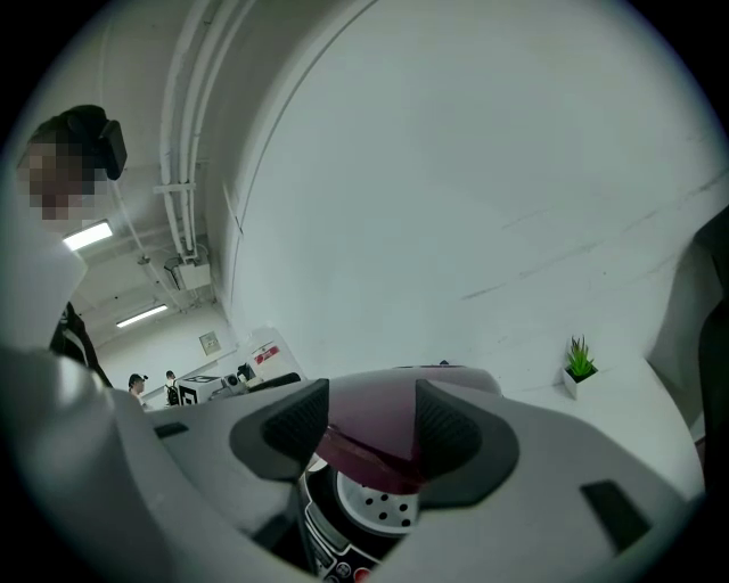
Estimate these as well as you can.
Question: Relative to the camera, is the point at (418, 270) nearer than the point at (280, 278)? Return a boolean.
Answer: true

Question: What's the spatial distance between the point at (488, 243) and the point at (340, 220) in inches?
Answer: 17.3

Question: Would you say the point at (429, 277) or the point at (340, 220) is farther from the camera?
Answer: point at (340, 220)

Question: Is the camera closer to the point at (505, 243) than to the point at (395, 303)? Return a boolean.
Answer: true

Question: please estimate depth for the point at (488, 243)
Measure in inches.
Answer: 12.2

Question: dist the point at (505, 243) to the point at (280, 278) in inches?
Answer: 40.4

